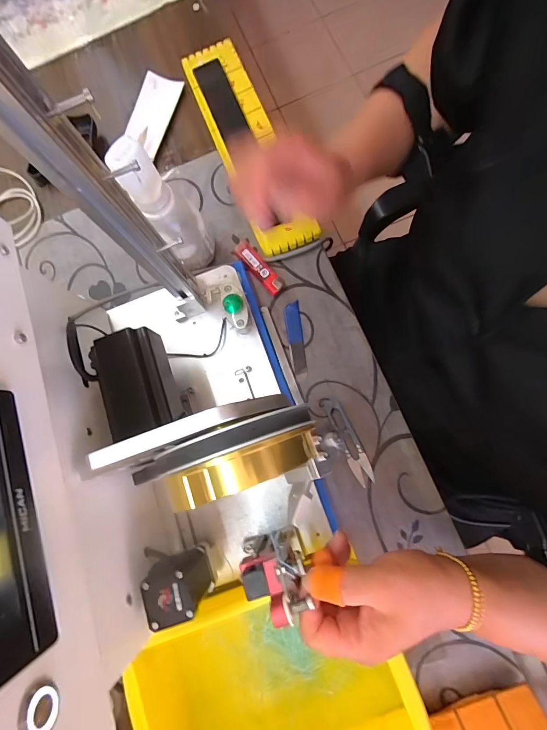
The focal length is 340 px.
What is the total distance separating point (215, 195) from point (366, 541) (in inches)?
19.05

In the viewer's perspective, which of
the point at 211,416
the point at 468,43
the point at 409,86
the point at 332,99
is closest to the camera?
the point at 211,416

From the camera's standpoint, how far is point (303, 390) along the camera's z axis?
0.41m

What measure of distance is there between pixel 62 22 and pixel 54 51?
5.4 cm

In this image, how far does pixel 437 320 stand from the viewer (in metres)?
0.28

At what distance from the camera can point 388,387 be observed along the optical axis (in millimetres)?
405

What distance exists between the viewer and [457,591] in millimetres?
244

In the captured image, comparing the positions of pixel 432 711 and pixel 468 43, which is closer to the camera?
pixel 468 43

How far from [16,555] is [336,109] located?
146.4 cm

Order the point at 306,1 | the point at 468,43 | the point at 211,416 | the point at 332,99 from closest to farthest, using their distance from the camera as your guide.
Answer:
1. the point at 211,416
2. the point at 468,43
3. the point at 332,99
4. the point at 306,1

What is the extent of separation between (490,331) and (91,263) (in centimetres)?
48.6

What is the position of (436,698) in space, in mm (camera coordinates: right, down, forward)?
(169, 346, 351)

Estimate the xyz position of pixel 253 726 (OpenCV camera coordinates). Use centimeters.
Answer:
(-2.1, 38.7, 36.1)

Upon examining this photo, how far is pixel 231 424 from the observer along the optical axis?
0.21 meters

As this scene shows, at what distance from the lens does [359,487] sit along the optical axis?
39.3 centimetres

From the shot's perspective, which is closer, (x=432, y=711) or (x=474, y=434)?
(x=474, y=434)

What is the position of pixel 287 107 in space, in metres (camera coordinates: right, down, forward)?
(0.050, -0.934, 1.228)

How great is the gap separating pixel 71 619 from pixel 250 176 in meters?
0.30

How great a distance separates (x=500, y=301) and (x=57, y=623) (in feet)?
1.06

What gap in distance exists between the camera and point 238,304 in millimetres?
388

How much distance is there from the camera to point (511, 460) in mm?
259

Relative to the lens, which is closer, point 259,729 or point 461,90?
point 461,90

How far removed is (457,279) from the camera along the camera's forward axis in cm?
25.7
